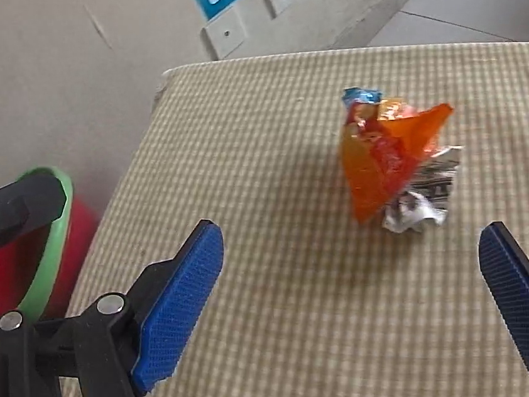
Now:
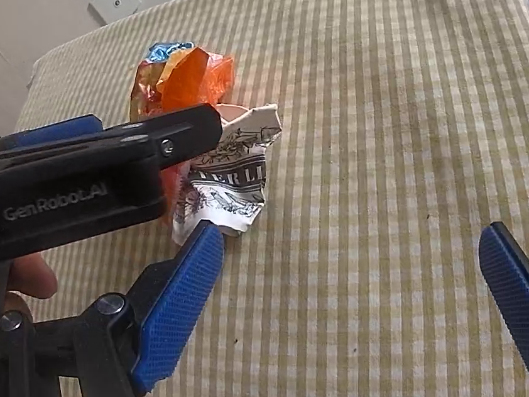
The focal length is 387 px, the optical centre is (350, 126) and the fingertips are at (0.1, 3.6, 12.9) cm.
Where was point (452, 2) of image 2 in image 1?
out of view
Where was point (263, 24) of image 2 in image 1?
[422, 88]
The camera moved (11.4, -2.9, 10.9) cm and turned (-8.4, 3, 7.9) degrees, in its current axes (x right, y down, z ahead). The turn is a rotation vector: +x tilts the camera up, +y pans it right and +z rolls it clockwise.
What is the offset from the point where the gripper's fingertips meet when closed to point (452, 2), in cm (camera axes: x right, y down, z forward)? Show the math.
Match in image 1: out of view, so can't triangulate
Depth by eye ≈ 25.4 cm
Right of the camera ≈ 7.1 cm
Down from the camera ≈ -8.6 cm
Offset = (right, down, depth) − fingertips = (7.1, -8.6, 25.4) − (0.1, 3.6, 12.9) = (7.0, -12.2, 12.5) cm
Between the fingers? no
